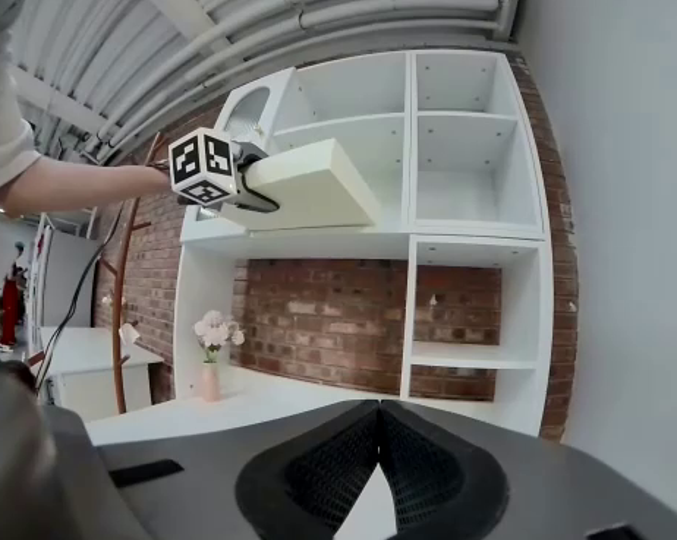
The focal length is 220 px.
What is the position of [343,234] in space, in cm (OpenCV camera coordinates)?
(1.1, -7.9, 49.8)

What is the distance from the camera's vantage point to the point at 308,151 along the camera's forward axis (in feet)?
1.072

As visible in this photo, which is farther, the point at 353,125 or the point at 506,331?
the point at 353,125

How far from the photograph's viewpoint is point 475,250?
42.5cm

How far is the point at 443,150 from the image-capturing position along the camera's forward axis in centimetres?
57.4

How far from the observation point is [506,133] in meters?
0.437

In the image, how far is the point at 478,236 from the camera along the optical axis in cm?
38.2

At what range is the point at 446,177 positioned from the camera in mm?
662

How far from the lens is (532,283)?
353 mm

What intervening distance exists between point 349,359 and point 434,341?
0.300 meters

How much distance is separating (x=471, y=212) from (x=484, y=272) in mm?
202

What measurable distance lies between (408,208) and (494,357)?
0.362 m

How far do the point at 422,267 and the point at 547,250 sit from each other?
1.319ft

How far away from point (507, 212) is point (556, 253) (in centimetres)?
31.6

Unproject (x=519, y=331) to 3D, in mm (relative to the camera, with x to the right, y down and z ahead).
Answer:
(410, 136, 392)

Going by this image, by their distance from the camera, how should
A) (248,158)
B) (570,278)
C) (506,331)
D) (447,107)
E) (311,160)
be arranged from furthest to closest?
(447,107) > (570,278) > (506,331) > (248,158) > (311,160)

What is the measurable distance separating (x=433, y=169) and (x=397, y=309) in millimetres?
490

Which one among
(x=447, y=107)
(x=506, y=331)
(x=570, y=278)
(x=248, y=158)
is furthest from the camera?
(x=447, y=107)

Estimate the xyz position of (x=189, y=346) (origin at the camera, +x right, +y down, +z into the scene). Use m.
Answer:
(-0.504, 0.240, 0.668)

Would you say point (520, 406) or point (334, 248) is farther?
point (334, 248)

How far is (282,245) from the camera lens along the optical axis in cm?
63.5

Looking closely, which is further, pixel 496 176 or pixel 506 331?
pixel 496 176

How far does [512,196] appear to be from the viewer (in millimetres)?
463
